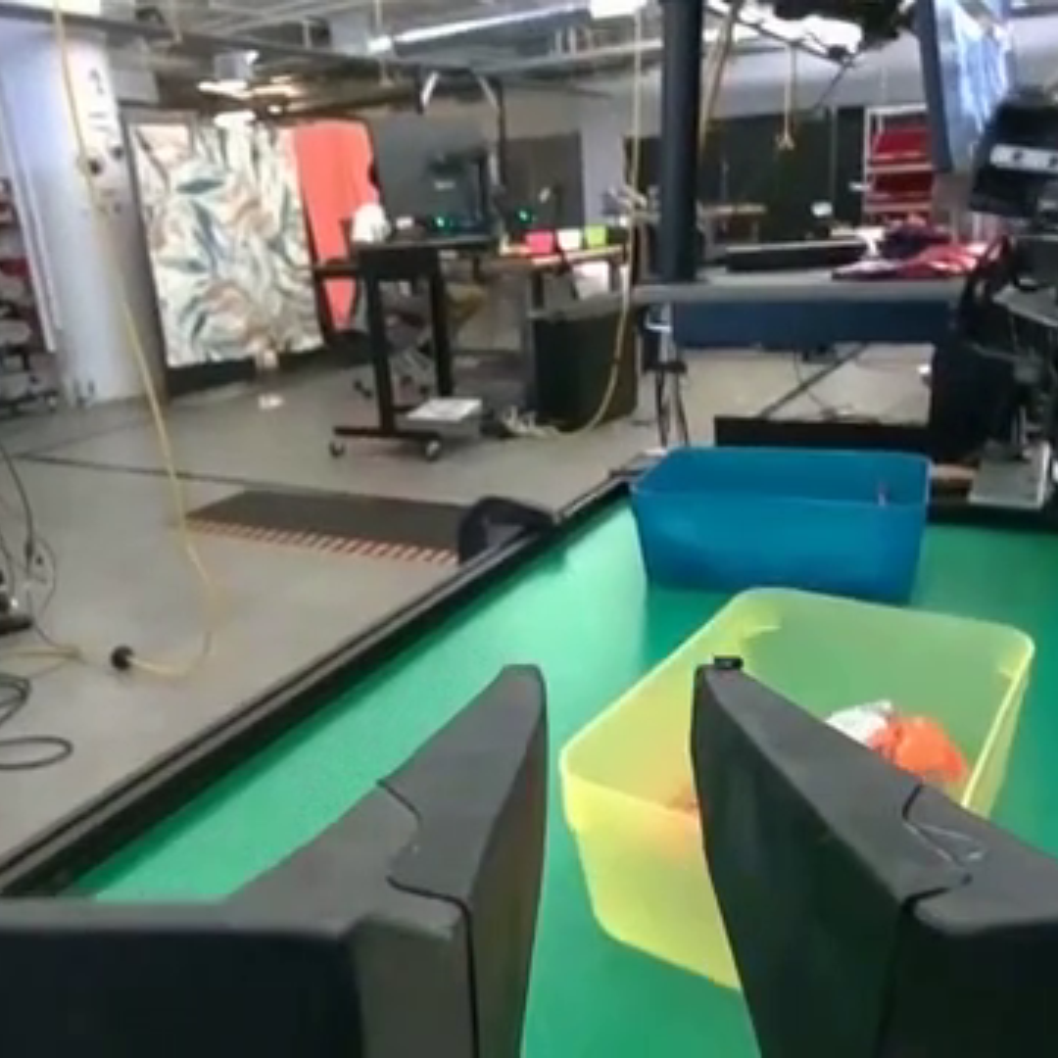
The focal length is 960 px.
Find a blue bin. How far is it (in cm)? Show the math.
Location: (756, 515)
Edge pixels: (634, 514), (922, 529)
Size in pixels = √((922 − 634)² + (529 − 514)²) = 288 px
Physical size ≈ 17.4 cm
Depth = focal length × physical size ÷ size in pixels = 960 × 17.4 ÷ 288 = 58.0 cm
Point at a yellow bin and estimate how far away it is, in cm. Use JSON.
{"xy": [841, 650], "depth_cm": 43.4}
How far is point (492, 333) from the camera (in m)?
5.281
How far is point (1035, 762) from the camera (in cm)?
41.2
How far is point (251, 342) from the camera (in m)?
5.463
